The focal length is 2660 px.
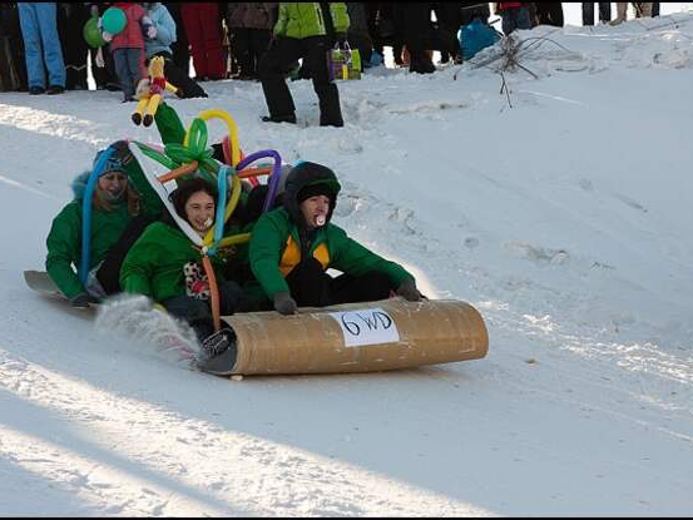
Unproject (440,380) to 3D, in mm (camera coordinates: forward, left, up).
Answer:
(11678, -413, -529)

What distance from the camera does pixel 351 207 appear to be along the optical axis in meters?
17.8

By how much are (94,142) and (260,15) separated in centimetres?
523

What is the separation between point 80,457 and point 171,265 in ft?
12.8

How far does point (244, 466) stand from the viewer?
8251 millimetres

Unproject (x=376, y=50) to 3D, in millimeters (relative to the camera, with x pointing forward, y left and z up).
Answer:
(28187, -319, 2220)

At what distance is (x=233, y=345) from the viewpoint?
10.9 meters

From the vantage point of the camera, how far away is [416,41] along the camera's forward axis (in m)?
25.0

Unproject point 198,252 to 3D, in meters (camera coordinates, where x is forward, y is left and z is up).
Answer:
(11.92, 0.66, 0.03)

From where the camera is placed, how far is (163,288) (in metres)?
11.9

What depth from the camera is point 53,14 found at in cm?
2331

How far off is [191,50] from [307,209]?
1423cm

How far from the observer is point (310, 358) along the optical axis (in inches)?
432

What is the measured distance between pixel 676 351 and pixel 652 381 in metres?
1.41

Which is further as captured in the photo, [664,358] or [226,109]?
[226,109]

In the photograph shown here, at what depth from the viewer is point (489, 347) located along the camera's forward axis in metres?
13.2

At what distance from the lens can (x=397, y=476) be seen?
838 centimetres

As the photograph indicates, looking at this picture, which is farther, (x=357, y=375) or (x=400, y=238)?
(x=400, y=238)

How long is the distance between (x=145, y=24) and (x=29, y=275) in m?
9.49

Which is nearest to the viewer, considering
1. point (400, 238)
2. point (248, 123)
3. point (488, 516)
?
point (488, 516)

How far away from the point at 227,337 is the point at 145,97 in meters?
3.75

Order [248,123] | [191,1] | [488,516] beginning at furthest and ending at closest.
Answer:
[191,1]
[248,123]
[488,516]
